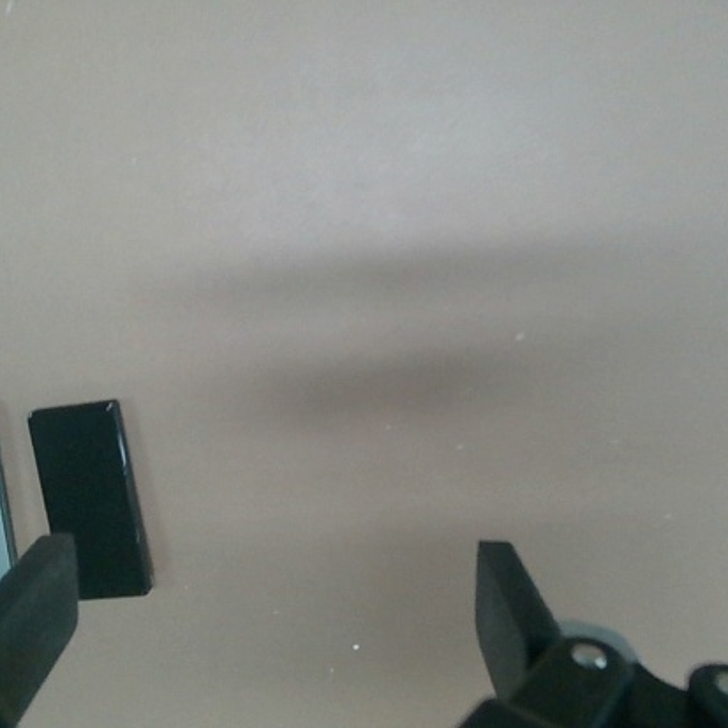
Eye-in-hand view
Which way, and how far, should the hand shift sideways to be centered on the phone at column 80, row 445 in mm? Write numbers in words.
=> Left by one hundred seventy-six millimetres
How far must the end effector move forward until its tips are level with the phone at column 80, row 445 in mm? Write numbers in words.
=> Three hundred fifty-one millimetres
